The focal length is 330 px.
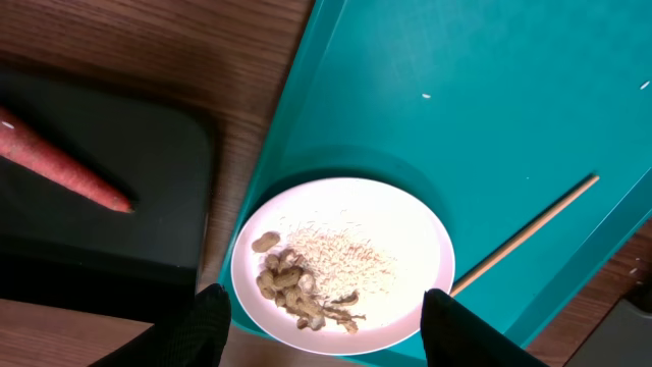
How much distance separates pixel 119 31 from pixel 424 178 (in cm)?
24.0

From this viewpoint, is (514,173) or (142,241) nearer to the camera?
(514,173)

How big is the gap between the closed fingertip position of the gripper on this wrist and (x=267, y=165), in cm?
16.8

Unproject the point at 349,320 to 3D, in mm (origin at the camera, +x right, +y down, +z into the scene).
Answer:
(21, 126, 305)

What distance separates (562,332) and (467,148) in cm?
24.6

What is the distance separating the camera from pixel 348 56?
0.730 feet

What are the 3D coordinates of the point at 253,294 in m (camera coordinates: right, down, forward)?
(-0.065, 0.097, 0.292)

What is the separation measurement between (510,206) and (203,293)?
0.263 metres

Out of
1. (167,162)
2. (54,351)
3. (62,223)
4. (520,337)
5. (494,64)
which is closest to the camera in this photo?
(494,64)

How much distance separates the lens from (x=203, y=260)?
29.6cm

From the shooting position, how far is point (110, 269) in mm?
297

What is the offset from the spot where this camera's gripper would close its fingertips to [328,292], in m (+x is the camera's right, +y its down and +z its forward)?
(0.002, 0.059, 0.189)

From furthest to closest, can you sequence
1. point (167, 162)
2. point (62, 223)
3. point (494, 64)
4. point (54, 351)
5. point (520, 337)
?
point (54, 351), point (520, 337), point (62, 223), point (167, 162), point (494, 64)

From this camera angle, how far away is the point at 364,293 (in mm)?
290

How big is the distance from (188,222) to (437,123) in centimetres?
21.4

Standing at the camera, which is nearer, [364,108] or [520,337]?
[364,108]

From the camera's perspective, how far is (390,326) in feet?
1.027

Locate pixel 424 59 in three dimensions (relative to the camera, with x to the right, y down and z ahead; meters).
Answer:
(0.066, -0.085, 0.224)

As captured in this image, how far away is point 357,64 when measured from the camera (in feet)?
0.738

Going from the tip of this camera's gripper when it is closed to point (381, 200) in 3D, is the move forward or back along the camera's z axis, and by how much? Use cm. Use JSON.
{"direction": "forward", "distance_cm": 16.2}

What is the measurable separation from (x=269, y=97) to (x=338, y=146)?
0.202 feet

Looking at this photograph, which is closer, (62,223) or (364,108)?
(364,108)

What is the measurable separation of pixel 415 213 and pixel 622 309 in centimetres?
24.3

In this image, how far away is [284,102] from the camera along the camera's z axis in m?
0.231

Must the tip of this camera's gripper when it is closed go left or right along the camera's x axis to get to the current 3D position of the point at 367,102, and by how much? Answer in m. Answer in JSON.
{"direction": "right", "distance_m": 0.030}

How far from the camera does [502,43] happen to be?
8.63 inches

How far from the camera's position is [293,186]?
263 mm
